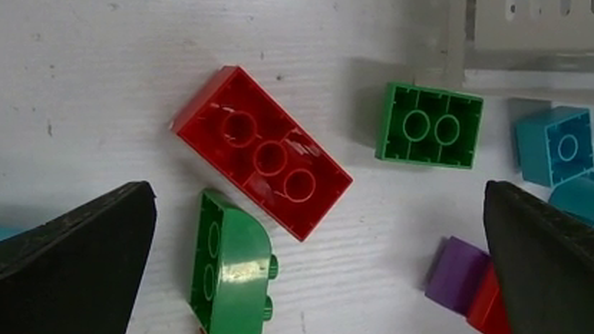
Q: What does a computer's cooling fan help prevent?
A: Overheating
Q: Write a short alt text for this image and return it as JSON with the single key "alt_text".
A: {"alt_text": "Colorful toy building bricks scattered on a pale surface between two dark gripper fingers"}
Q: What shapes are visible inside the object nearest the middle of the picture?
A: It has three round rings in a row inside it.
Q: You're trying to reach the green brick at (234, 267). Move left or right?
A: left
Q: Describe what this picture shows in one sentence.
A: Red, green, blue and purple toy bricks lie on a light-colored surface, with dark gripper fingers reaching in from both sides and a pale grey object at the top right.
